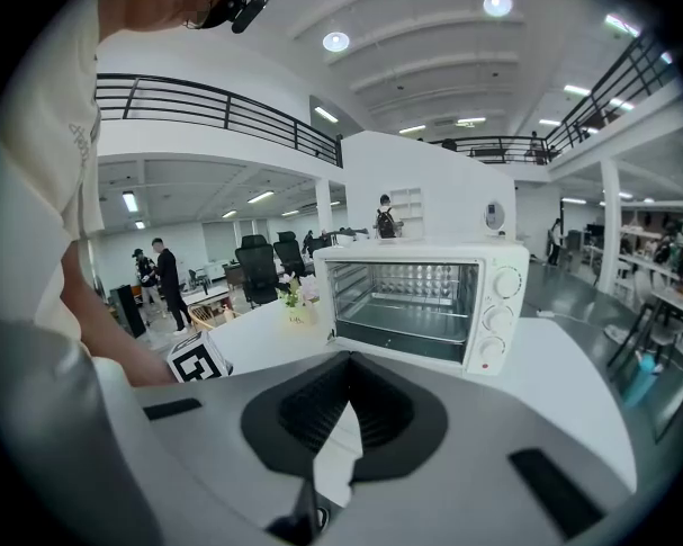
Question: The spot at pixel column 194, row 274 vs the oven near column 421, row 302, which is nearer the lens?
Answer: oven near column 421, row 302

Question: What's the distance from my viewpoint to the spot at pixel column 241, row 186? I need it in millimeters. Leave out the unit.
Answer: 3262

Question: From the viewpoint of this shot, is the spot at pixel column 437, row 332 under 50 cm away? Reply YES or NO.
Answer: YES

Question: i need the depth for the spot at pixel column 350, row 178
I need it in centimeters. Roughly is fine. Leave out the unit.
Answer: 375

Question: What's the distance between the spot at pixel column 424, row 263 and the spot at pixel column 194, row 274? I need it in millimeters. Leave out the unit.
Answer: 6877

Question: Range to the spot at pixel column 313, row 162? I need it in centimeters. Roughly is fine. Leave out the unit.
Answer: 316

